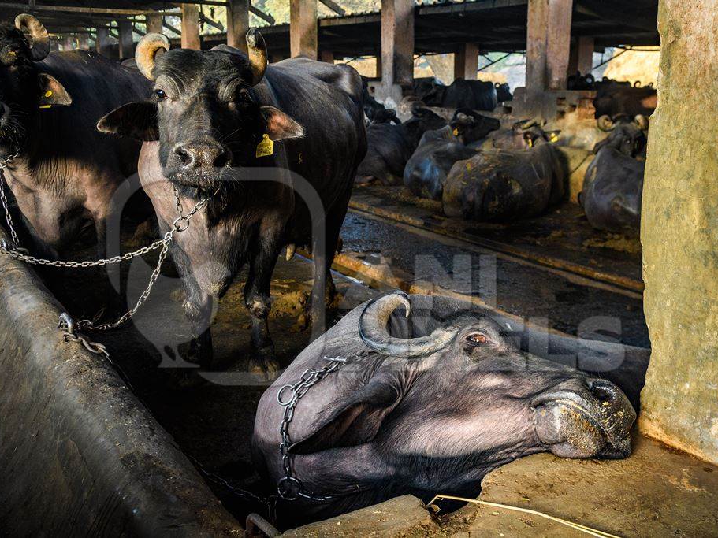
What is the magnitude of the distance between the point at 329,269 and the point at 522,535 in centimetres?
421

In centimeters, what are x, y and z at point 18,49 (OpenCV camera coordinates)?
(-226, -146, 465)

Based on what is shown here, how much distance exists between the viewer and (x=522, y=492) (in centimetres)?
216

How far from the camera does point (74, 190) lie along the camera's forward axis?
16.9ft

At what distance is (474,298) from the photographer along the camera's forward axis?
595cm

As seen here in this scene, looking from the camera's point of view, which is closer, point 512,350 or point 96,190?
point 512,350

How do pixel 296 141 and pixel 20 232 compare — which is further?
pixel 20 232

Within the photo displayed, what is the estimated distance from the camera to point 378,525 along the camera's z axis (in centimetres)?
200

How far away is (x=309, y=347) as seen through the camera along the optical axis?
11.6 ft

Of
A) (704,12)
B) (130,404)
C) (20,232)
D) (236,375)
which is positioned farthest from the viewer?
(20,232)

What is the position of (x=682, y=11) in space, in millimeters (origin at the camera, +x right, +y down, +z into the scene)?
(1046, -834, 2272)

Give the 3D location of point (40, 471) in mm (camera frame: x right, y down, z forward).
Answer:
(-1332, 847, 2937)

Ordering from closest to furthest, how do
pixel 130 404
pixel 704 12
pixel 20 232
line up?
pixel 704 12, pixel 130 404, pixel 20 232

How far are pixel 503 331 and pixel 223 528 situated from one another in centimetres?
138

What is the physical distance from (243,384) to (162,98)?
1.84 m

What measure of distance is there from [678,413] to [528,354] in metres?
0.57

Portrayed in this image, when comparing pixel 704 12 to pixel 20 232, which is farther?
pixel 20 232

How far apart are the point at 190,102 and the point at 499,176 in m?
5.61

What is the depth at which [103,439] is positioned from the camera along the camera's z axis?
2.52 m

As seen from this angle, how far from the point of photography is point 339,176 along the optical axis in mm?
5578

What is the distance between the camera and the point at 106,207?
5222 millimetres

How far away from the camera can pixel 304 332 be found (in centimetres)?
548

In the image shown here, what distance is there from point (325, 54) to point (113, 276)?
20.3m
